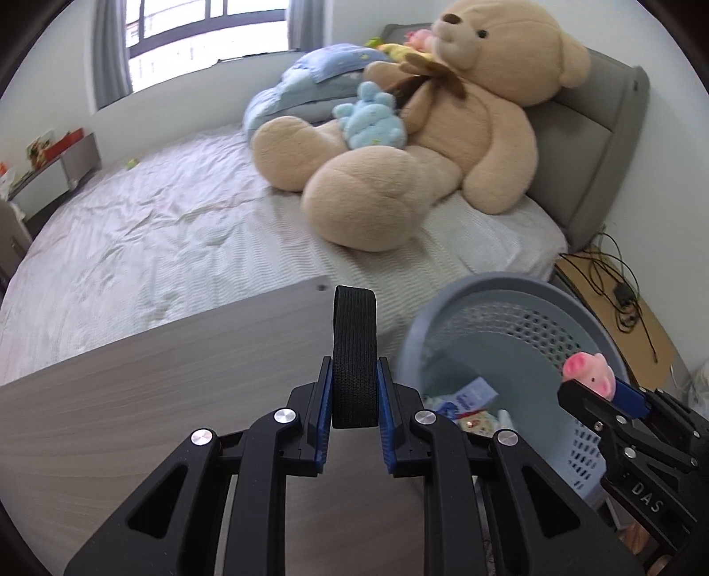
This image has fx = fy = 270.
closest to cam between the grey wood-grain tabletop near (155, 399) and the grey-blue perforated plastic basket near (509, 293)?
The grey wood-grain tabletop.
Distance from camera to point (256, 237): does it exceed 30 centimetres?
Yep.
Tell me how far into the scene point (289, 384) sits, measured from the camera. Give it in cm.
About 20.8 centimetres.
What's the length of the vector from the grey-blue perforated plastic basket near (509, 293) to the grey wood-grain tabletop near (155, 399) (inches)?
About 14.8 inches.
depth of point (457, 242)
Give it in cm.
About 52.5 centimetres.
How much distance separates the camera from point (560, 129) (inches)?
About 19.8 inches.
